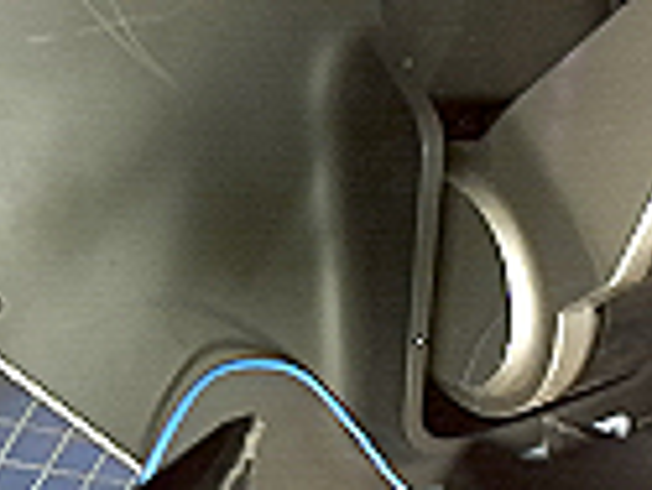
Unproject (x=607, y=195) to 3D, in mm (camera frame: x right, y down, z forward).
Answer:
(95, -17, 158)

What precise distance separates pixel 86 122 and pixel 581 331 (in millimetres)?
203

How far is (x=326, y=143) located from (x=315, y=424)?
15.3 centimetres

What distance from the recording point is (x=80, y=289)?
0.636ft

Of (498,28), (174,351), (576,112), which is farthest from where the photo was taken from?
(498,28)

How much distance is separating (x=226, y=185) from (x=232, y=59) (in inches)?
2.04

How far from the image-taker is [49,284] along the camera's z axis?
0.619 feet

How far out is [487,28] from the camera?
0.959 ft

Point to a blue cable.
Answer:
(289, 367)

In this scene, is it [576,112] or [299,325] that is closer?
[576,112]

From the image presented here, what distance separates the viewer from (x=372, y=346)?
0.778 feet

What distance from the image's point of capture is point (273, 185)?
0.214m

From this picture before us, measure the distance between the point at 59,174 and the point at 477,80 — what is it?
9.58 inches

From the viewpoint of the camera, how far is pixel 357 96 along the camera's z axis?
0.204 metres

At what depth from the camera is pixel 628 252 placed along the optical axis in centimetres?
15.7

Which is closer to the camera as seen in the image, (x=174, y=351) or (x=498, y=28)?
(x=174, y=351)

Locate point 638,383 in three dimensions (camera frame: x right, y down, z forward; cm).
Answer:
(23.6, 10.5, 35.0)

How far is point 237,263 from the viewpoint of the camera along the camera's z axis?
217 millimetres
